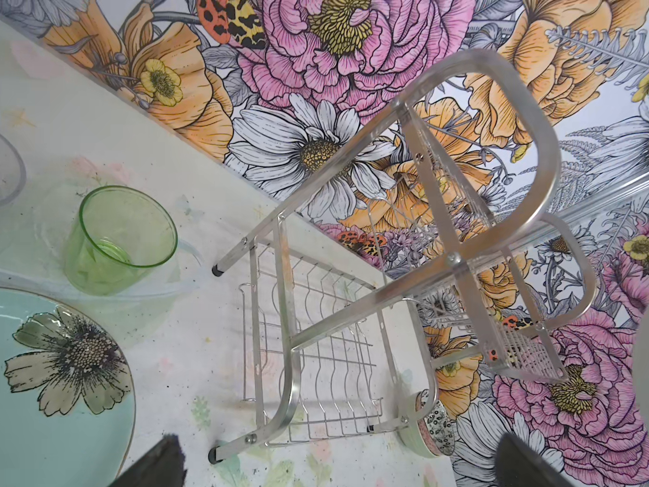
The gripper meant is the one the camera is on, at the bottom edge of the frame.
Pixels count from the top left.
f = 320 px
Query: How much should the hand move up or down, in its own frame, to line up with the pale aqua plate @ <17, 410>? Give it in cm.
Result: down by 11.9
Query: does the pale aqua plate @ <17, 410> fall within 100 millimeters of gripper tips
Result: no
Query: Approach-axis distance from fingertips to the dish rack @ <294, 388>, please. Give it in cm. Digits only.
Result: 16.0
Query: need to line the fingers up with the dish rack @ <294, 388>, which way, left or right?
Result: left
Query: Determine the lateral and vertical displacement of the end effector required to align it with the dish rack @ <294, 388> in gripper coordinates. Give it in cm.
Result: left by 4.1, down by 13.5
